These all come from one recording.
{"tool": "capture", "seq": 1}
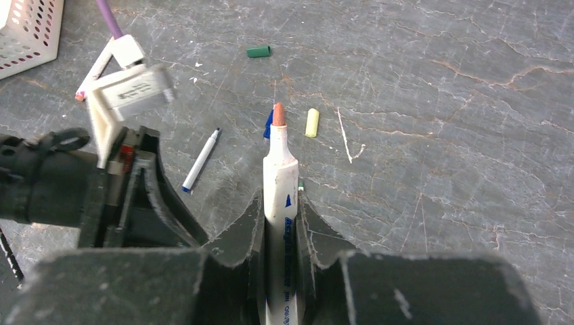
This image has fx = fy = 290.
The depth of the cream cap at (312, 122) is 32.9 centimetres.
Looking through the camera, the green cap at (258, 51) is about 37.9 centimetres away.
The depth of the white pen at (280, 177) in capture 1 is 10.3 centimetres.
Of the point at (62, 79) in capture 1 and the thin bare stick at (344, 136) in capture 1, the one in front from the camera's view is the thin bare stick at (344, 136) in capture 1.
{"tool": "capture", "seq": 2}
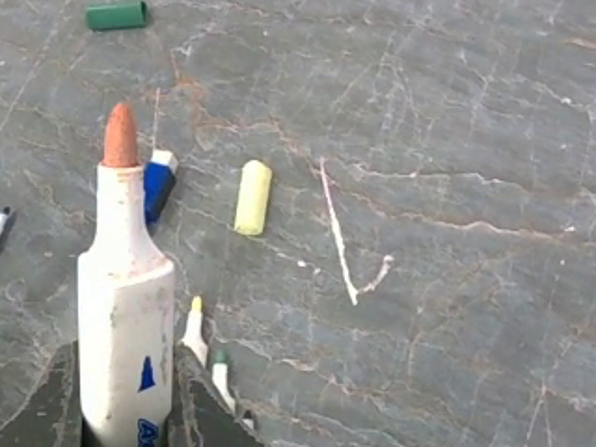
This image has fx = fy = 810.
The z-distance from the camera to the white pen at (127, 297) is 10.0 centimetres.
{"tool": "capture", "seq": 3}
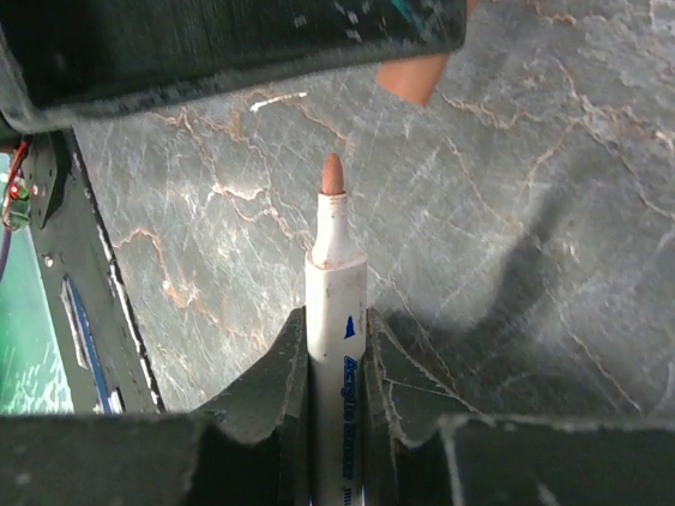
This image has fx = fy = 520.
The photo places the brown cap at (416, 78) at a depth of 10.8 centimetres.
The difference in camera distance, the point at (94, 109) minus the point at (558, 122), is -2.5 centimetres.
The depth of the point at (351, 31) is 9.6 centimetres.
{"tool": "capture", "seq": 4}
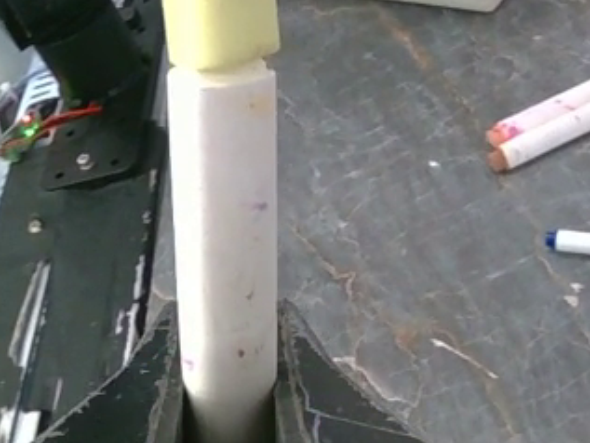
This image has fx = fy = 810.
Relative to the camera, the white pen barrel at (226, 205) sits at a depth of 9.2 centimetres.
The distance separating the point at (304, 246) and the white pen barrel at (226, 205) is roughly 33.2 centimetres.
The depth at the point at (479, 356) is 35.4 centimetres.
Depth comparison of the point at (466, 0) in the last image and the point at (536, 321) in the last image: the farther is the point at (466, 0) in the last image.
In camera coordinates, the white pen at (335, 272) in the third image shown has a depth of 10.2 centimetres.
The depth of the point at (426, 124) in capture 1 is 30.5 centimetres.
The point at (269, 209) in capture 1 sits 10.7 centimetres from the camera.
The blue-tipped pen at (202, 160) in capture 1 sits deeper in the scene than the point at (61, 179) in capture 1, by 15.5 centimetres.
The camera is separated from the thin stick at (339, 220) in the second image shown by 34.9 centimetres.
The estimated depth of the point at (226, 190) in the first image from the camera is 33.6 centimetres.
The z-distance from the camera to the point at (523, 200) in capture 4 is 40.1 centimetres.
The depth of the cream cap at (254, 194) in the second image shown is 34.9 centimetres.
